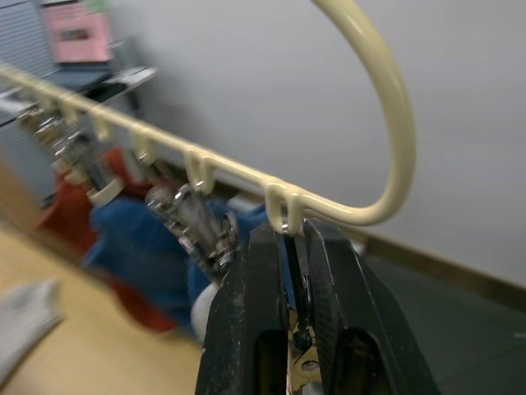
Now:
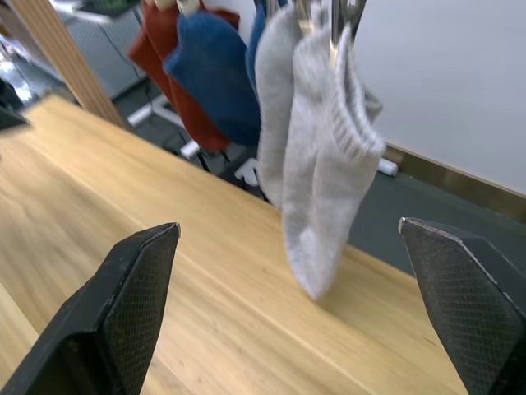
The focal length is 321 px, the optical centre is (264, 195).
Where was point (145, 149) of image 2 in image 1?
[81, 301]
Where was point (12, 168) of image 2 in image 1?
out of view
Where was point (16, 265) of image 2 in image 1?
out of view
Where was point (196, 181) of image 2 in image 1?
[144, 344]
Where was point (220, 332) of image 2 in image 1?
out of view
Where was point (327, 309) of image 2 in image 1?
out of view
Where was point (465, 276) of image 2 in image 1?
on the gripper
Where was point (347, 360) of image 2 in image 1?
out of view
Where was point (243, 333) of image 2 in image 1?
out of view
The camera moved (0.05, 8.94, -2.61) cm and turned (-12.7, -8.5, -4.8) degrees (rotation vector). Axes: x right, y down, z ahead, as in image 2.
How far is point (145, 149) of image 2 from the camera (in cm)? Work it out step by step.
In image 1: (81, 301)
Lens distortion: small
Without the rotation = (81, 301) rotated by (12.7, 8.5, 4.8) degrees = (141, 210)
Parallax in y = 210 - 149 = 61 px
Pixels from centre = 210 - 195 = 15 px
Depth = (focal length × move down - pixels from centre × move ahead) / parallax = (321 × 8.94 - 15 × (-2.61)) / 61 = (2869.74 - (-39.15)) / 61 = 2908.89 / 61 = 47.7 cm
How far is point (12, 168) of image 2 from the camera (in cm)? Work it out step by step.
In image 1: out of view, so can't triangulate
Depth ≈ 49.3 cm
